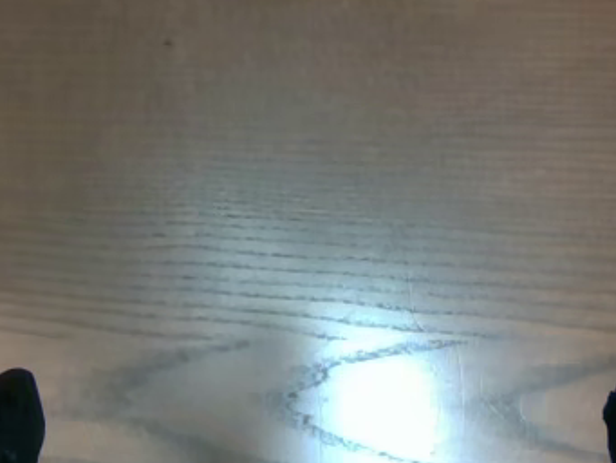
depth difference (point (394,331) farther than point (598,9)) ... 4.9 cm
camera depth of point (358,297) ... 28.7 cm
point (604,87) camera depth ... 25.3 cm
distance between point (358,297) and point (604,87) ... 14.7 cm
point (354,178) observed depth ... 26.9 cm
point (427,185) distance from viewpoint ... 26.9 cm
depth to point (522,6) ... 24.4 cm
